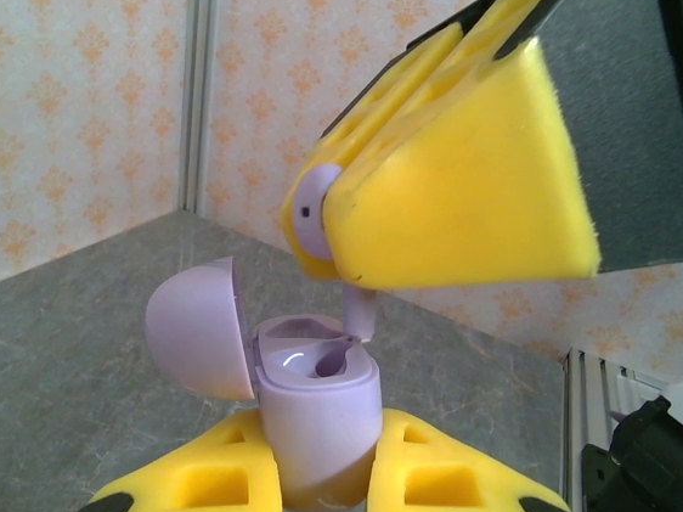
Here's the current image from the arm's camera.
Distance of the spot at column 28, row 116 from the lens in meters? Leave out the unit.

0.591

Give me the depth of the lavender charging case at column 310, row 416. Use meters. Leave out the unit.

0.070

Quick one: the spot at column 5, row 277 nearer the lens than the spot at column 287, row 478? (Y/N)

N.

